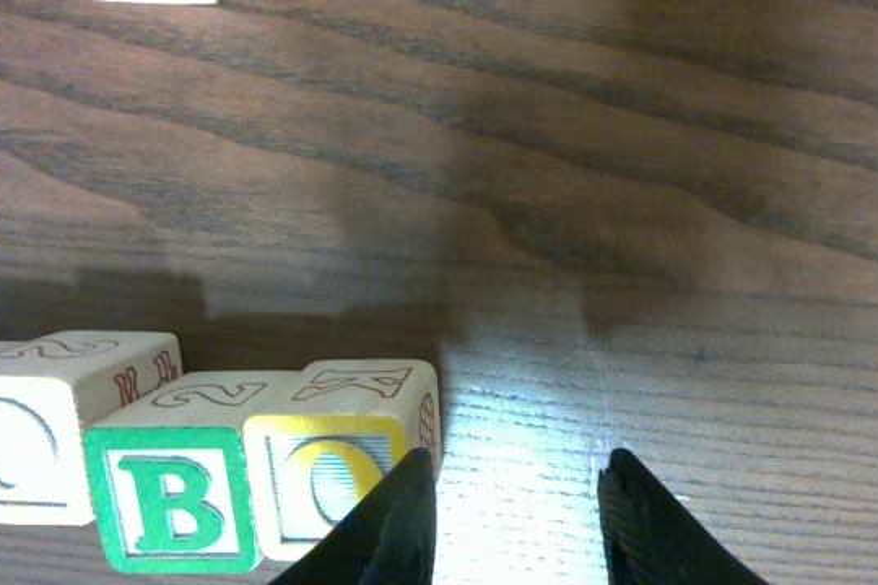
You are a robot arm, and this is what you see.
> If the image gets a direction arrow showing which way the cube near column 163, row 447 must move to reach the gripper, does it point right or left?
(A) left
(B) right
B
> Pushing it toward the image centre, which direction does the block near column 73, row 374 go: right or left?
(A) left
(B) right
B
